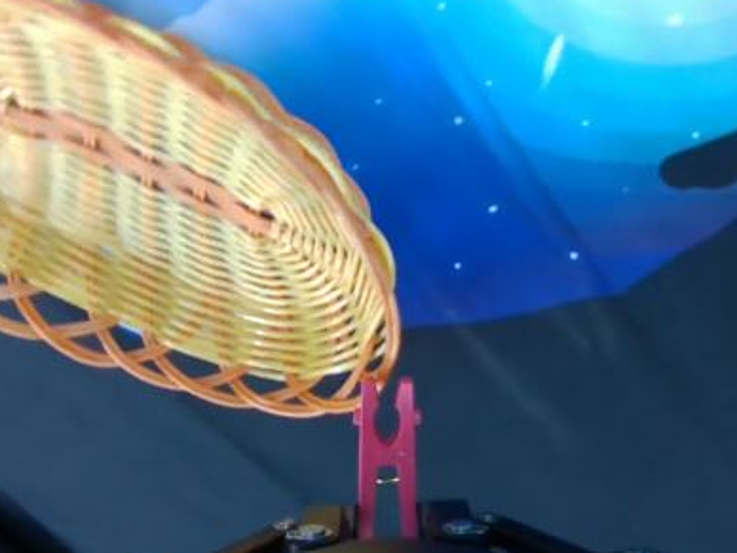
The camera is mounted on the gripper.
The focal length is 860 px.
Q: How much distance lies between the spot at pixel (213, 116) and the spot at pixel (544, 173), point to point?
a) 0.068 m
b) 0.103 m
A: b
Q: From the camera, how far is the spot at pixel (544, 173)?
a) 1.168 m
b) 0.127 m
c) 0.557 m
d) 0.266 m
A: d
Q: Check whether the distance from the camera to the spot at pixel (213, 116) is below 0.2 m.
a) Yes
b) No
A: b
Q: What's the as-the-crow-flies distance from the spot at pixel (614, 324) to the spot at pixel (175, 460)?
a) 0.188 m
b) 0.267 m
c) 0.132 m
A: b
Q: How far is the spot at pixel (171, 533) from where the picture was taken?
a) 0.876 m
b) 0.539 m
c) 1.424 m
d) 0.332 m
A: b
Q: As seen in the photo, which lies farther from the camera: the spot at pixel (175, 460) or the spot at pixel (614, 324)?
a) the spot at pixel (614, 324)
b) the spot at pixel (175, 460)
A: b
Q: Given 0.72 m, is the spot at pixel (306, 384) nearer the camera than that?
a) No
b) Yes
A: b
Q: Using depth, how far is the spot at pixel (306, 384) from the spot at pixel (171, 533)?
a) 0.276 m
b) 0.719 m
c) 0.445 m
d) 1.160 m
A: a
